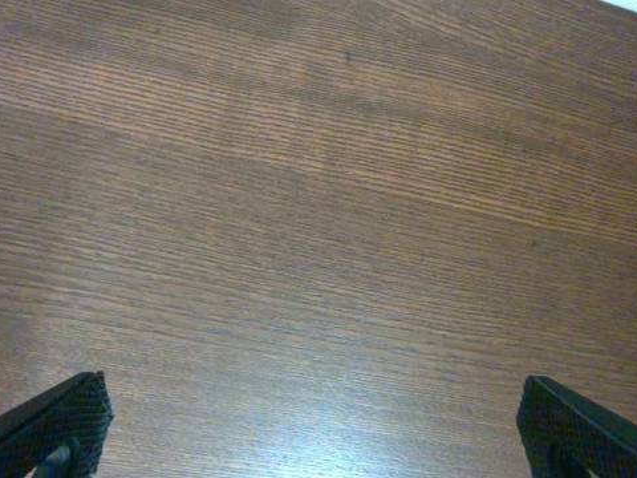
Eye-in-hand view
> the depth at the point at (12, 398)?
approximately 22.2 centimeters
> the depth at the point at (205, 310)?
approximately 24.0 centimeters
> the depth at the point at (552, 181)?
approximately 28.1 centimeters
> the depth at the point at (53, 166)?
approximately 22.4 centimeters
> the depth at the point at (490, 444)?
approximately 27.5 centimeters
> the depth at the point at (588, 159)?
approximately 28.5 centimeters
